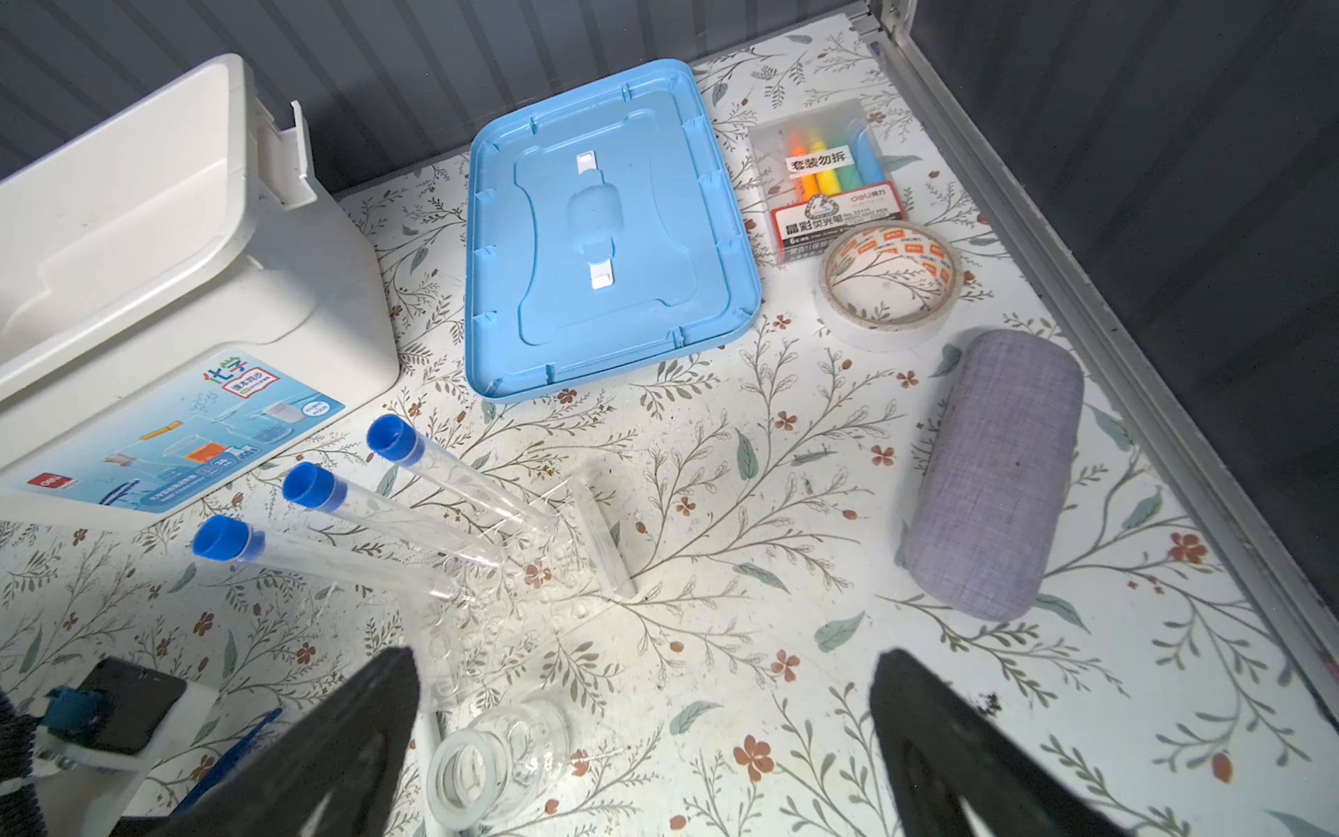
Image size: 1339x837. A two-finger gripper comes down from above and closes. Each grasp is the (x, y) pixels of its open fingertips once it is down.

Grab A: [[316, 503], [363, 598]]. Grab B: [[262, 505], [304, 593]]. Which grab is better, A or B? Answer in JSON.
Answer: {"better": "B", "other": "slips"}

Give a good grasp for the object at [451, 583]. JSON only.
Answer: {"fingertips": [[262, 595], [299, 508]]}

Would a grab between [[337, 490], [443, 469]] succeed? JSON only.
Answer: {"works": false, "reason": "blocked"}

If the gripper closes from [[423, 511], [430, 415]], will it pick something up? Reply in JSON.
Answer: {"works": true}

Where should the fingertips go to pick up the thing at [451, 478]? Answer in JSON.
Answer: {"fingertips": [[412, 505], [427, 421]]}

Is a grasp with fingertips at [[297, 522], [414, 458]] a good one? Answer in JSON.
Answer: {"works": false, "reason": "blocked"}

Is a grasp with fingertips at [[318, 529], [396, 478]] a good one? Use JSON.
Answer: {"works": true}

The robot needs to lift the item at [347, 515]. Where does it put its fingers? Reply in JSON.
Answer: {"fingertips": [[336, 547], [378, 463]]}

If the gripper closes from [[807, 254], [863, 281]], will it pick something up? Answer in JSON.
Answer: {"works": true}

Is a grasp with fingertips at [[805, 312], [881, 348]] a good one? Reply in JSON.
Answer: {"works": false, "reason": "finger_hits_object"}

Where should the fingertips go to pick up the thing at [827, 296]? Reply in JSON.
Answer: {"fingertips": [[805, 275], [849, 285]]}

